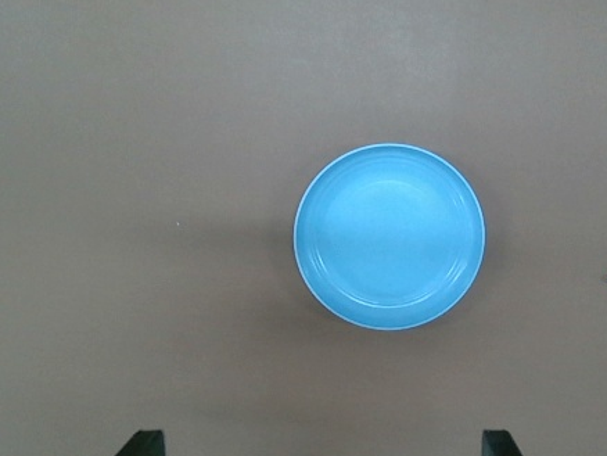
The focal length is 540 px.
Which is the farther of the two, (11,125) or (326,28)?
(11,125)

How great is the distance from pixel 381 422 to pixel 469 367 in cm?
11.9

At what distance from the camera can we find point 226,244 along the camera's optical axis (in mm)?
589

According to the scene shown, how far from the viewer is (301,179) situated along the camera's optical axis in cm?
56.8

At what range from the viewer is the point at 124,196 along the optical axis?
1.937 ft

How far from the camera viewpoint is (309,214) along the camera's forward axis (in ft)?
1.830

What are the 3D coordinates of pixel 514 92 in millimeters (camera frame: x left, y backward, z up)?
(-215, -530, 139)

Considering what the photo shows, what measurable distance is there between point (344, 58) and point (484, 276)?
273 millimetres

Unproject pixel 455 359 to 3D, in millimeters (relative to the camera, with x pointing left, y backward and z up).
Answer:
(-171, -587, -148)

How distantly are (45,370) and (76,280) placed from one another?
0.117 m

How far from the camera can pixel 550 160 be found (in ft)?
1.766

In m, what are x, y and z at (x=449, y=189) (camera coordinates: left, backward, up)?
(-0.151, -0.543, 0.040)

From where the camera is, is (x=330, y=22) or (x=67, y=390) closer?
(x=330, y=22)

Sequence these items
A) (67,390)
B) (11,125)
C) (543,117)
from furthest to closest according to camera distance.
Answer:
1. (67,390)
2. (11,125)
3. (543,117)

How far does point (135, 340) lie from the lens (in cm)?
62.0

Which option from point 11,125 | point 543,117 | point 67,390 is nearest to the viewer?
point 543,117

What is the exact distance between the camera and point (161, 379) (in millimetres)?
625

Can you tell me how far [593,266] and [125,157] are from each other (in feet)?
1.687

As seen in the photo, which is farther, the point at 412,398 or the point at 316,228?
the point at 412,398

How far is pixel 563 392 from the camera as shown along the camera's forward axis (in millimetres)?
583

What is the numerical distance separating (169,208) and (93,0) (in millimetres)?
217

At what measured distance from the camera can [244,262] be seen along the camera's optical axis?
1.937 ft

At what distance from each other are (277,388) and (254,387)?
0.027 meters
